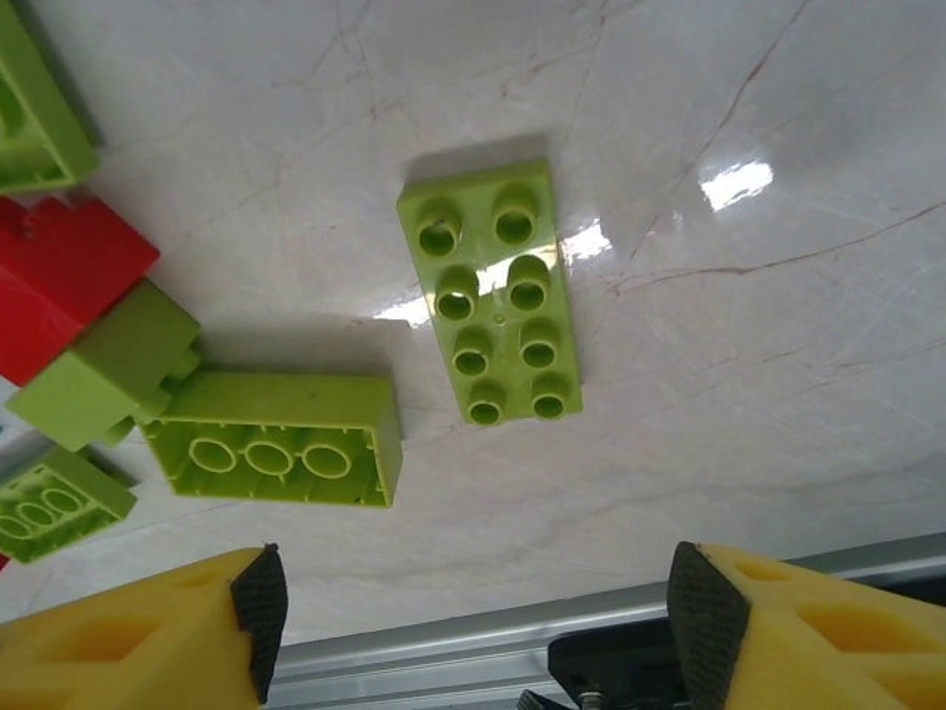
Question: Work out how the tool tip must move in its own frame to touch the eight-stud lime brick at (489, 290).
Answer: Roughly 0.4cm right, 2.8cm up and 5.6cm forward.

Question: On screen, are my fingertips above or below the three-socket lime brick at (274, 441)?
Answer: In the image, the fingertips are below the three-socket lime brick at (274, 441).

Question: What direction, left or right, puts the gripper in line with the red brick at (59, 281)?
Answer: Pretty sure it's left.

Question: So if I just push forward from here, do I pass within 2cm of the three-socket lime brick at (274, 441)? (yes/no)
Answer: No

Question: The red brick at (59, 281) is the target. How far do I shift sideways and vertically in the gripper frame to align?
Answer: Shift 8.7cm left and 3.4cm up.

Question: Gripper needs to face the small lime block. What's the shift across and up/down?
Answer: Slide 8.4cm left and 1.3cm up.

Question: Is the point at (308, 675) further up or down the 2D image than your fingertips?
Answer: In the 2D image, the point at (308, 675) appears further down.

